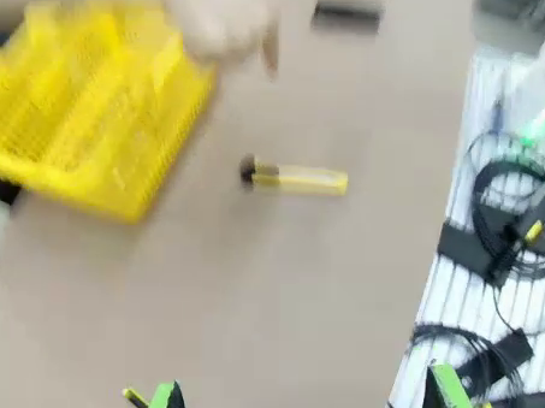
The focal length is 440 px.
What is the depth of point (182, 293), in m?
0.535
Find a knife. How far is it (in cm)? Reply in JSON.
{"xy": [297, 177], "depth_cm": 57.3}
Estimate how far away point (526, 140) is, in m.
0.747
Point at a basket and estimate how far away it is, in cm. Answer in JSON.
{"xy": [76, 105], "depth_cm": 61.6}
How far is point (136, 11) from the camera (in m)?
0.575
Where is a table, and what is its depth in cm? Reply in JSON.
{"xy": [375, 232], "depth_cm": 55.1}
